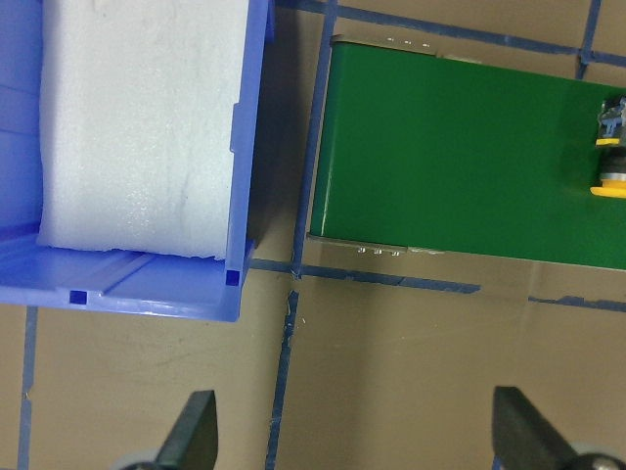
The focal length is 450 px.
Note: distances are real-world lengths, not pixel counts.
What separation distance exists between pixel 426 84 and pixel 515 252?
155 mm

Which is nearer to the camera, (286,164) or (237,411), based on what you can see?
(286,164)

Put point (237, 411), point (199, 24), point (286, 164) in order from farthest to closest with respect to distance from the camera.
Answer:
point (237, 411), point (286, 164), point (199, 24)

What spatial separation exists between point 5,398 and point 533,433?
484 mm

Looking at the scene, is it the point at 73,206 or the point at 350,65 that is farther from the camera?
the point at 73,206

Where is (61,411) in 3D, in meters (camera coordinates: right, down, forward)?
(-0.248, 0.172, 0.436)

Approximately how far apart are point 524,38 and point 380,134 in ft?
0.625

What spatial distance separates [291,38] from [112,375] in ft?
1.171

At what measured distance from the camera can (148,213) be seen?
0.384m

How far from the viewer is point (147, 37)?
36.6 cm

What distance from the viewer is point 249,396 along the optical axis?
0.449 m

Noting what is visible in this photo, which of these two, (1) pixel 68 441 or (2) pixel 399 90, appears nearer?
(2) pixel 399 90

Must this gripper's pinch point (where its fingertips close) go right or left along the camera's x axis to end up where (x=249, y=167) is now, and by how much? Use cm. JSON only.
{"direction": "left", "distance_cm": 5.4}

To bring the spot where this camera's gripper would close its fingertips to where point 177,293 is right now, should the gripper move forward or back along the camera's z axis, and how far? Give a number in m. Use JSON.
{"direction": "forward", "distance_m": 0.150}

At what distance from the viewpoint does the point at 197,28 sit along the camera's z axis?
36.9 cm

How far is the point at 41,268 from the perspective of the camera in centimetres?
32.3

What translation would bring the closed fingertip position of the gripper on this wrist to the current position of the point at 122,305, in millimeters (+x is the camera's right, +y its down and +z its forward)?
(-136, -13, 128)

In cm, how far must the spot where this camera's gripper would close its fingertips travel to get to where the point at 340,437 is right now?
33.8

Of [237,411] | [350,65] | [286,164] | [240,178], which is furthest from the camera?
[237,411]

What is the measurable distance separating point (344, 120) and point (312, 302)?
0.591 ft

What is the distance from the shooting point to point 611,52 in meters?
0.429

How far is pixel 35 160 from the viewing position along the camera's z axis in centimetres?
37.2

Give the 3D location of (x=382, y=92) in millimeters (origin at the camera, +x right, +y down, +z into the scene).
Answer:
(50, -109, 347)

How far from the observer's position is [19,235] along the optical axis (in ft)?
1.180

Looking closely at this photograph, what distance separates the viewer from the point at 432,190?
362 millimetres

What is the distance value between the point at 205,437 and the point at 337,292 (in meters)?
0.313

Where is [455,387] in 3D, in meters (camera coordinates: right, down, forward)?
(0.142, 0.157, 0.465)
